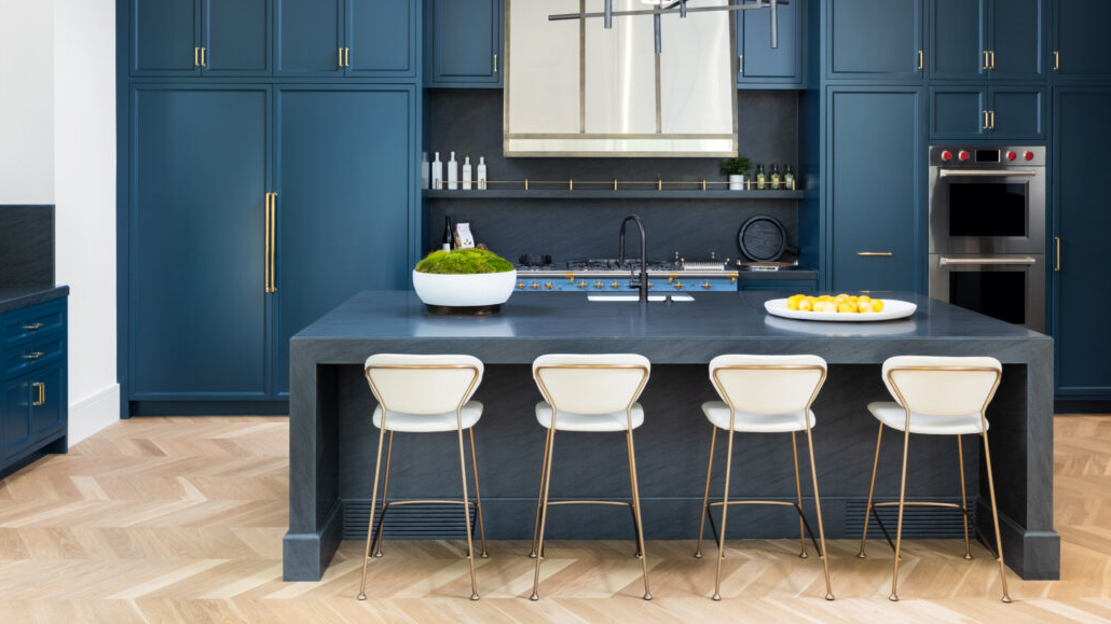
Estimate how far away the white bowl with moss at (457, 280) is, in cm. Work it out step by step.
Opposite edges: (412, 280), (515, 280)
Actual span ~ 39.5 cm
Span in the image = 515 - 412 = 103 px
Focal length ~ 1030 px
Distance from the camera = focal length * actual span / span in the image = 1030 * 39.5 / 103 = 395.0 cm
